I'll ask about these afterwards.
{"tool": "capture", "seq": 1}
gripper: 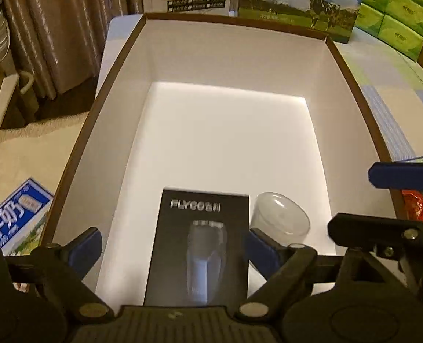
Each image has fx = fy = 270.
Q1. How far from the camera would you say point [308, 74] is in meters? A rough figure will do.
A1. Point [308, 74] sits about 0.35 m away.

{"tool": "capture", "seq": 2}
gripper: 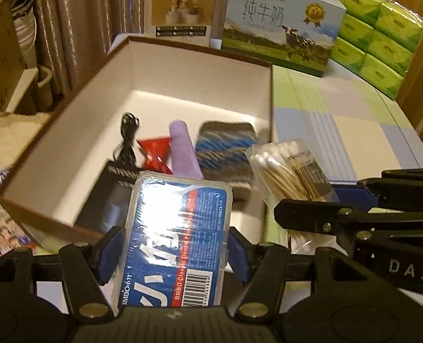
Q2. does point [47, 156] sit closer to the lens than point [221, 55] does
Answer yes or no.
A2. Yes.

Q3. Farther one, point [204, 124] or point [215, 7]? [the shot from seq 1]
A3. Point [215, 7] is the farther one.

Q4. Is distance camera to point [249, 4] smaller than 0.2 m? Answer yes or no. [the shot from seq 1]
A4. No.

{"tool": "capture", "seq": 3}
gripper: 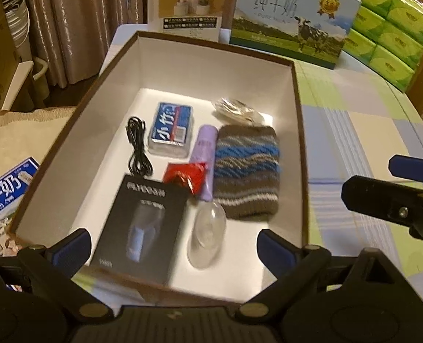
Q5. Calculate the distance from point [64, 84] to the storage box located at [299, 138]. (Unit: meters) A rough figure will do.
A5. 1.62 m or so.

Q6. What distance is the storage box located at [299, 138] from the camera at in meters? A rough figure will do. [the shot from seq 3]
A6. Close to 0.29 m.

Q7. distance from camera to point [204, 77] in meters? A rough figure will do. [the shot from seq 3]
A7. I'd estimate 0.42 m.

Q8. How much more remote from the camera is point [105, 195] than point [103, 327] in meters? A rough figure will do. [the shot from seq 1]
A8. Just about 0.19 m.

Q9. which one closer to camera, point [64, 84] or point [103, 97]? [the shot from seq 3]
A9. It looks like point [103, 97] is nearer.

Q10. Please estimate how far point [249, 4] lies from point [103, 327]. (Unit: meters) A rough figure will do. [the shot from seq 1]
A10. That's roughly 0.56 m.

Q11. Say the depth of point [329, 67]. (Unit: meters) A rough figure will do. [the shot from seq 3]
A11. That's 0.60 m.

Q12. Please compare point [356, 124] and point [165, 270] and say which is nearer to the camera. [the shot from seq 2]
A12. point [165, 270]

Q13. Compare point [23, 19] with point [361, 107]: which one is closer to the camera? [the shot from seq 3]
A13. Looks like point [361, 107].

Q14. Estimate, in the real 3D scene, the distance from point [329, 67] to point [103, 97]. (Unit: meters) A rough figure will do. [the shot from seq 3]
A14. 0.54 m

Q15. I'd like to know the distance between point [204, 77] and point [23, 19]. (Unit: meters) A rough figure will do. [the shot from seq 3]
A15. About 1.16 m apart.

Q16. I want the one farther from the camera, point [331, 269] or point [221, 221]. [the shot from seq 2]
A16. point [221, 221]

